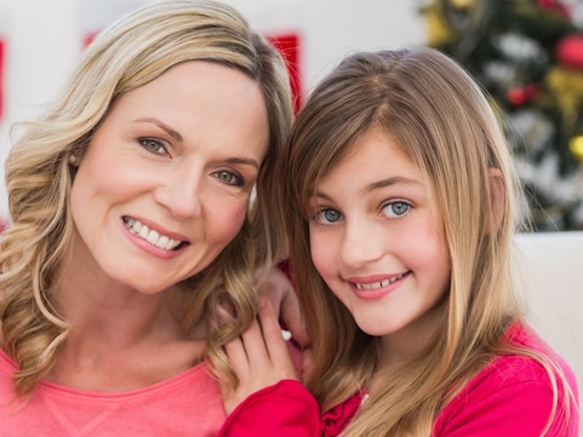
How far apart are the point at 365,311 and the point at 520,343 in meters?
0.24

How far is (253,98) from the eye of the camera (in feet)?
5.40

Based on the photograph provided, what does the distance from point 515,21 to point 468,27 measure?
158 mm

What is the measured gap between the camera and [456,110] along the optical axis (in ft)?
5.19

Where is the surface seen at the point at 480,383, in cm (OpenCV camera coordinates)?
(28, 24, 151)

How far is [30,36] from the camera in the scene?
3.93 metres

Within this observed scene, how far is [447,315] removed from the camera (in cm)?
161

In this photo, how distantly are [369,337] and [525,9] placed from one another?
1848 millimetres

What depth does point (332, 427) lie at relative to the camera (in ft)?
5.57

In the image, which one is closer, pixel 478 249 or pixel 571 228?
pixel 478 249

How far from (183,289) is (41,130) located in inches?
16.8

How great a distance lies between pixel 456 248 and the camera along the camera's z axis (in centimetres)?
153

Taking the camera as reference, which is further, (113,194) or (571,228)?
(571,228)

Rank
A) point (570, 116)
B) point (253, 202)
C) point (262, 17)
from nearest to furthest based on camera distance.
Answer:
point (253, 202) → point (570, 116) → point (262, 17)

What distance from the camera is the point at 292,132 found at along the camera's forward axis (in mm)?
1662

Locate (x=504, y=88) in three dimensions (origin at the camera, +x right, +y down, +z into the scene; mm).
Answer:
(712, -433, 3441)

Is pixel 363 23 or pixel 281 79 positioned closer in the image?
pixel 281 79

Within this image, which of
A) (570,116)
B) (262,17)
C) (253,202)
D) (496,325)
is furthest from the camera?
(262,17)

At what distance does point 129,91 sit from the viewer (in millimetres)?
1623

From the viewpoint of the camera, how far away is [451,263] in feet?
5.10

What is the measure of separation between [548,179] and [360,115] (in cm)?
246

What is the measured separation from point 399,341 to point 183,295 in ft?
1.45

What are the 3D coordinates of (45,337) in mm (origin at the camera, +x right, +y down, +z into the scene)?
(-411, 199, 1705)
